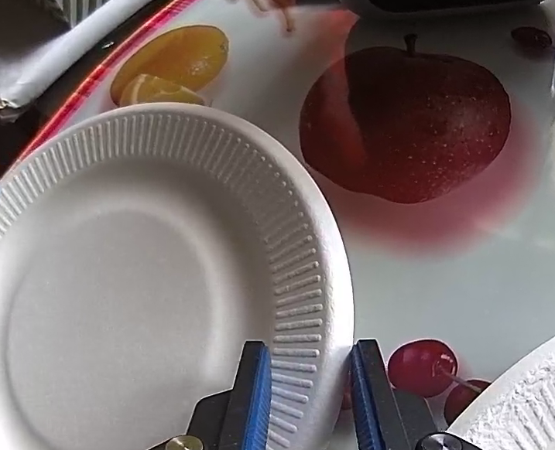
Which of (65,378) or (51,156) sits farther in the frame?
(51,156)

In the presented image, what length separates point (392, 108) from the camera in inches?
6.99

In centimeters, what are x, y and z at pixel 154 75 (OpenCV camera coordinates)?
(-6.3, -7.5, 22.7)

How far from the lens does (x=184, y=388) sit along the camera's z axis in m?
0.139

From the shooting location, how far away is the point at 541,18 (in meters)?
0.186

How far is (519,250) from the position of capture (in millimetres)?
136

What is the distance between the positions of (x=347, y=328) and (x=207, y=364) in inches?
1.82

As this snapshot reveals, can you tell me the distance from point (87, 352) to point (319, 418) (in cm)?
8.7

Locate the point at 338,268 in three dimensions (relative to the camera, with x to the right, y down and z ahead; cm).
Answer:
(1.7, 1.2, 13.0)

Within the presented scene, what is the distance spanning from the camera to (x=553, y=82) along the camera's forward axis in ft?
0.541

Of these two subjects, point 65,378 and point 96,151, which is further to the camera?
point 96,151

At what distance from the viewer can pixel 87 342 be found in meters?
0.156

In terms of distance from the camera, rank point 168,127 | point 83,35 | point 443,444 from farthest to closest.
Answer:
1. point 83,35
2. point 168,127
3. point 443,444

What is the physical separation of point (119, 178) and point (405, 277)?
112 mm

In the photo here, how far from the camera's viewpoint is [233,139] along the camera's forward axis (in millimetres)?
160

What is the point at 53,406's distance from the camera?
14.8cm

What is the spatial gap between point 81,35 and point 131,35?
72mm

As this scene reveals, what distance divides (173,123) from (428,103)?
9.8cm

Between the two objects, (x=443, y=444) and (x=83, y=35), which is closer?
(x=443, y=444)

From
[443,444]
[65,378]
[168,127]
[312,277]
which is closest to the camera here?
[443,444]

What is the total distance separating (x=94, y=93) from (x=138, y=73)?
27mm

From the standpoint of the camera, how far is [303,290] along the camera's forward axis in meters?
0.133

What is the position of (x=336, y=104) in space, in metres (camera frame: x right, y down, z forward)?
(0.023, -0.048, 0.186)
